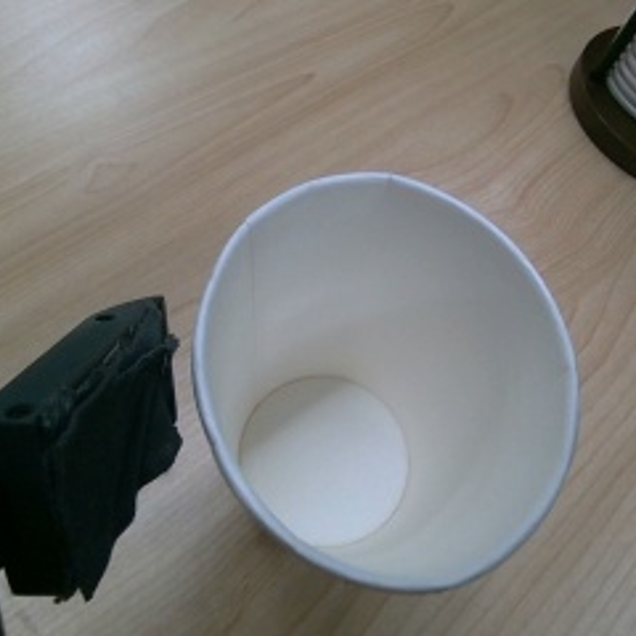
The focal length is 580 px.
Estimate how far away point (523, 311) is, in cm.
12.0
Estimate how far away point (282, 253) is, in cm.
12.5
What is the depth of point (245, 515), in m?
0.170
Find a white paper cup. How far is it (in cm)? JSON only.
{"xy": [385, 382], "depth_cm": 18.1}
